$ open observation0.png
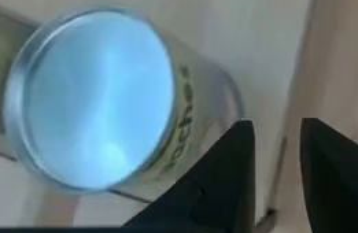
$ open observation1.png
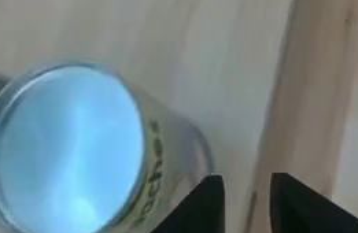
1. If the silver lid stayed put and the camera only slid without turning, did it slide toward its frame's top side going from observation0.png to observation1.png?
Yes.
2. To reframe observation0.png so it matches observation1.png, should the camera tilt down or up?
Up.
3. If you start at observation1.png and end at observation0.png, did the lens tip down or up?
Down.
